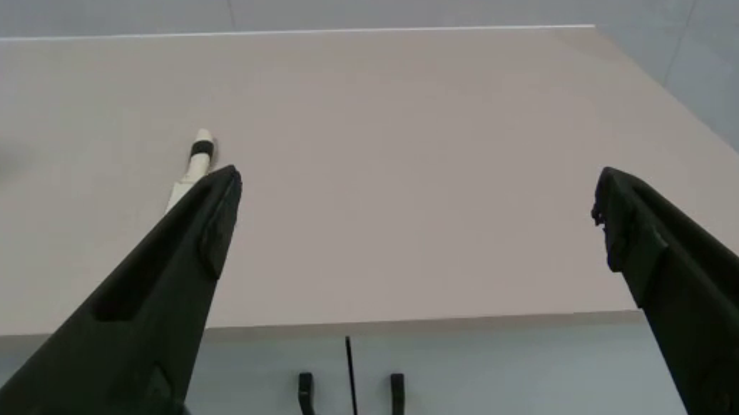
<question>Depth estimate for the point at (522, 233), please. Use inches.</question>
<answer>15.6 inches</answer>
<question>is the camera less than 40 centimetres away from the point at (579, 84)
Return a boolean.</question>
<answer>false</answer>
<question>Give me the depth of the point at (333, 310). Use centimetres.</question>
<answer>34.7 centimetres</answer>
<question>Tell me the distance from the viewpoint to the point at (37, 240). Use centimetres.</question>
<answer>41.2 centimetres</answer>
